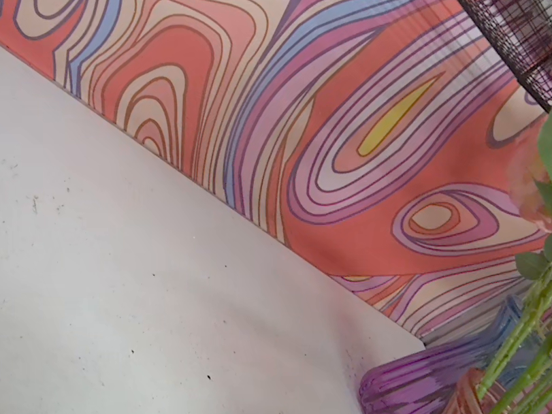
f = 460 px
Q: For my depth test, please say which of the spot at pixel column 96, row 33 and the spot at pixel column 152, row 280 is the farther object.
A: The spot at pixel column 96, row 33
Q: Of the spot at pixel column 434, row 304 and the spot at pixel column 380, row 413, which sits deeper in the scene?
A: The spot at pixel column 434, row 304
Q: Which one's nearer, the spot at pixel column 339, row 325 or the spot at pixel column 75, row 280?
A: The spot at pixel column 75, row 280
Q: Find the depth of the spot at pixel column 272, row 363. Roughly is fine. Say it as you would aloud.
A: Five hundred forty-four millimetres
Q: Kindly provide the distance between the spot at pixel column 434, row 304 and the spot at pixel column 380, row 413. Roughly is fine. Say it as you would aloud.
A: Four hundred seven millimetres
